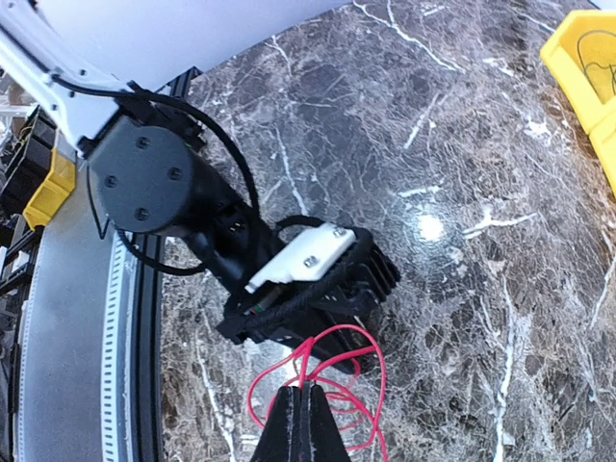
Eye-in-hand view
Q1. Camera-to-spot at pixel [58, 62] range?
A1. 0.180 m

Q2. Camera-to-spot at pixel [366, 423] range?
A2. 0.228 m

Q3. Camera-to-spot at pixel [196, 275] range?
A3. 0.367 m

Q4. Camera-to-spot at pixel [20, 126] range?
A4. 0.812 m

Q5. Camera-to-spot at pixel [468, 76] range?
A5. 0.317 m

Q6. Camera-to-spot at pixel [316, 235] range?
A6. 0.186 m

